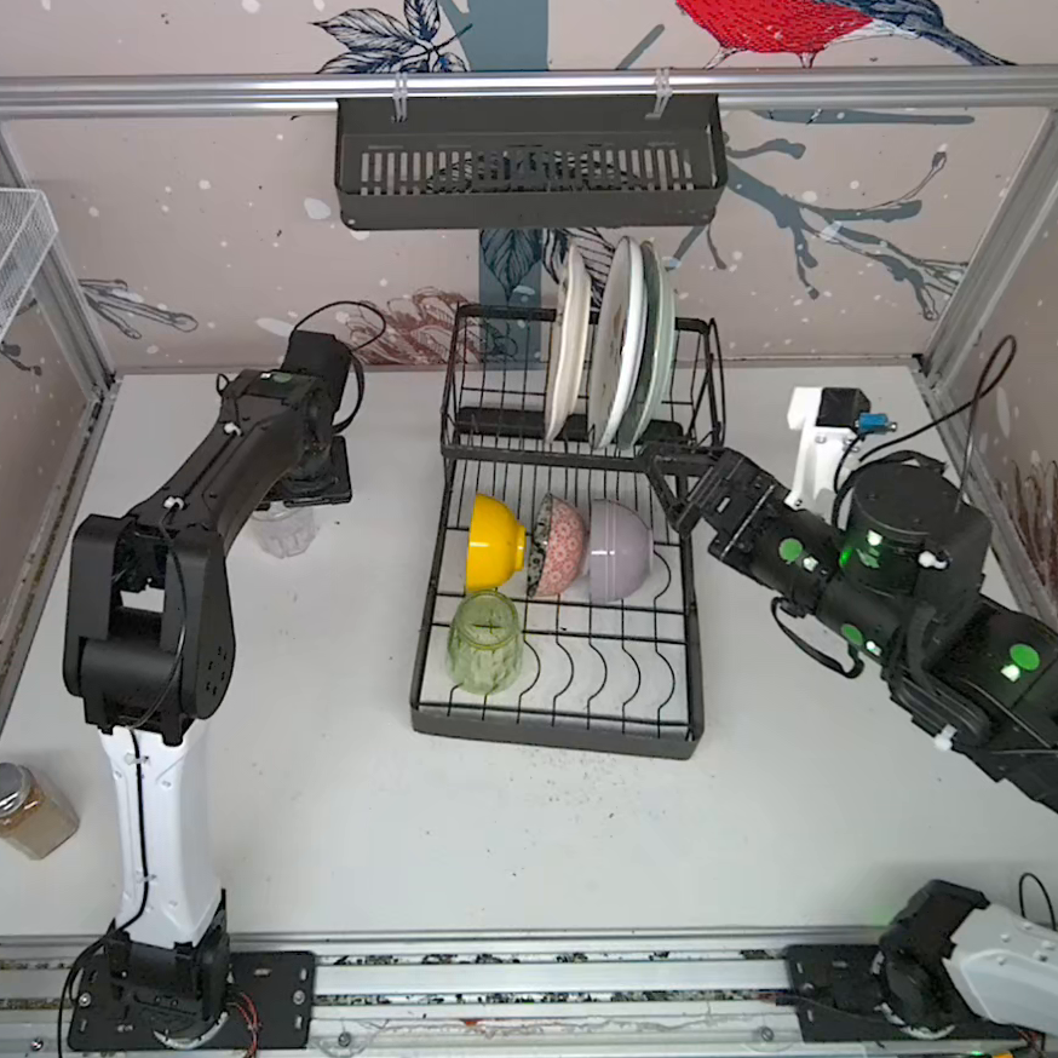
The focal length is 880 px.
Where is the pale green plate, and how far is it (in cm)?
(660, 304), 75.4 cm
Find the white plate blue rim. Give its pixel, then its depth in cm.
(622, 351), 74.6 cm
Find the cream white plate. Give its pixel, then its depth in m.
(569, 343), 0.758 m
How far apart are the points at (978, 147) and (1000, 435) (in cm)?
36.5
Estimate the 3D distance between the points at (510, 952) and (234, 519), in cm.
47.1
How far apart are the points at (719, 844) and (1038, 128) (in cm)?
85.6
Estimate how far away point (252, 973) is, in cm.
76.3
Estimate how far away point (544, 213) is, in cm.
92.3
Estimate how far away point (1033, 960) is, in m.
0.586
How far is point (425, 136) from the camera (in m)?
0.961
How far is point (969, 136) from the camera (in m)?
1.002
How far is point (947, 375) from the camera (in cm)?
125.8
